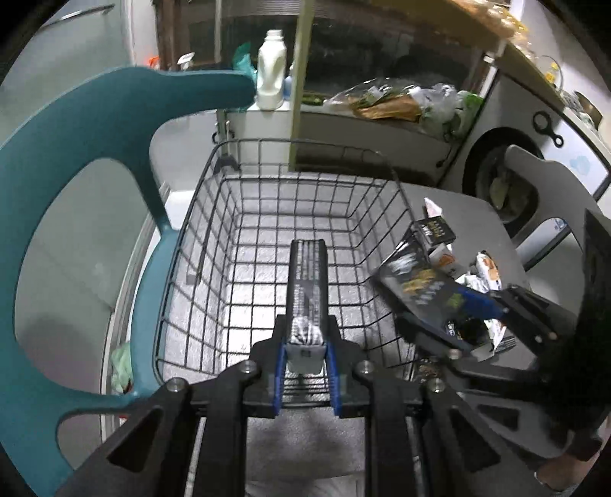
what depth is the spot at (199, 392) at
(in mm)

It's 70 millimetres away.

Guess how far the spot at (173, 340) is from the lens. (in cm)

23.8 centimetres.

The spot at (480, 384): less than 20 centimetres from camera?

yes

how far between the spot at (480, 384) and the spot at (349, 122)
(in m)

Roughly 0.911 metres.

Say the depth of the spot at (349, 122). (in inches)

The spot at (349, 122) sits about 30.5 inches away.

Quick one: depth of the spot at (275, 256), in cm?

It's 30.8 centimetres away.

